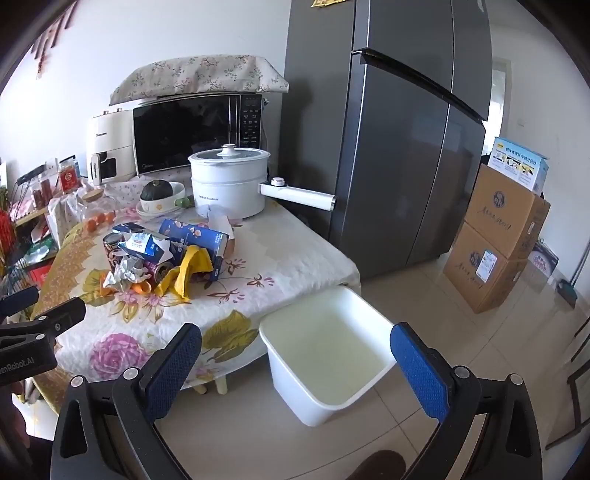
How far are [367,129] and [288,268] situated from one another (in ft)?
1.375

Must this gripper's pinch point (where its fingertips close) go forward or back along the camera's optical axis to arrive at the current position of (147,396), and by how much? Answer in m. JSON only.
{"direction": "back", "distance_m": 0.076}

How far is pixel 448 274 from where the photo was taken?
3.201 ft

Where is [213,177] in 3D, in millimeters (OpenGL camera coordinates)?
(-210, 207, -519)

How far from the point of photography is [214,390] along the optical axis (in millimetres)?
505

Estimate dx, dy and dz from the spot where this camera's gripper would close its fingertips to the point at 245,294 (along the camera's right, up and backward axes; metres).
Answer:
(-0.092, -0.024, -0.260)

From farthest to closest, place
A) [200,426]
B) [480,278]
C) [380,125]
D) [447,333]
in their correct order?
[480,278]
[447,333]
[380,125]
[200,426]

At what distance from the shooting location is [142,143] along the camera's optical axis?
1.803 feet

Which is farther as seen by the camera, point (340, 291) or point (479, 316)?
point (479, 316)

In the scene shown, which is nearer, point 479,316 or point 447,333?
point 447,333

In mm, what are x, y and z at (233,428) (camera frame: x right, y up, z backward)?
(-154, -415, -430)

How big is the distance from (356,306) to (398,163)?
1.523ft

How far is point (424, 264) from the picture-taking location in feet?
3.474

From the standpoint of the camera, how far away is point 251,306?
367mm

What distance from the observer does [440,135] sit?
0.612 m

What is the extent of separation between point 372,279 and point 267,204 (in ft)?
1.770

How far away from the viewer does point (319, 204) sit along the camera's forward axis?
55.0 cm

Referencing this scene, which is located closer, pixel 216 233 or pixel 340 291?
pixel 216 233

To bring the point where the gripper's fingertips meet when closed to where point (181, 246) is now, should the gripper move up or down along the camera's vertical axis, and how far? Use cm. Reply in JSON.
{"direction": "up", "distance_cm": 6.4}

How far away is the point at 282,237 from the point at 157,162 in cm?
52.3

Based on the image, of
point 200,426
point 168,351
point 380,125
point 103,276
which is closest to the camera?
point 168,351

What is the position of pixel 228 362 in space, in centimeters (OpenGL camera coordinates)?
(-13.8, -20.7, -41.1)

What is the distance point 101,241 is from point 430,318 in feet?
3.863

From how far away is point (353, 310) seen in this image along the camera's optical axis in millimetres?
488

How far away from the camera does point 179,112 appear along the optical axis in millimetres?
548

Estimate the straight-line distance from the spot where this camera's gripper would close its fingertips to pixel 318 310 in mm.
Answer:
384

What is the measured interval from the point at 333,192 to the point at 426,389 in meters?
0.675
